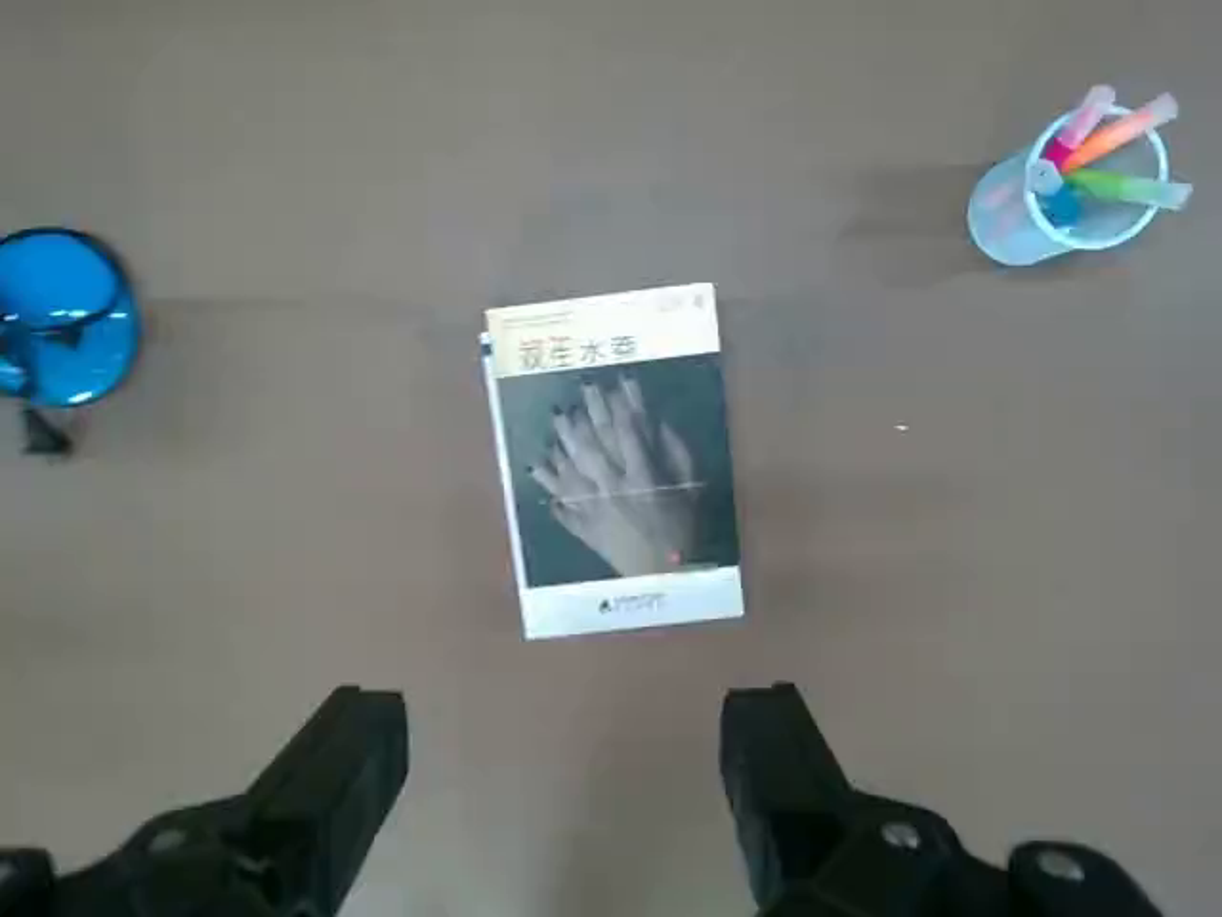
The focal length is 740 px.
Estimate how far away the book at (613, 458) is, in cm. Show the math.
Real size ≈ 25.4 cm
Opposite edges: (595, 297), (633, 627)
Size in pixels = √((633 - 595)² + (627 - 297)²) = 332 px
Distance from the camera = focal length · real size / size in pixels = 740 · 25.4 / 332 = 56.6 cm
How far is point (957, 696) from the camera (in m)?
0.62
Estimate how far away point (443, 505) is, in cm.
61.2
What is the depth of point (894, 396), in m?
0.59
